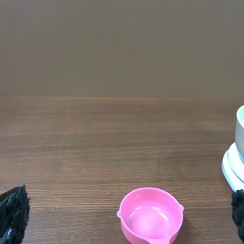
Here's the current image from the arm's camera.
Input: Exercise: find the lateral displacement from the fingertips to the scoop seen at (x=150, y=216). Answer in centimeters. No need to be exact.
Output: right by 2 cm
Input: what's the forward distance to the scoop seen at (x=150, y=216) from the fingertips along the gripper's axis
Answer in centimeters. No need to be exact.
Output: 13 cm
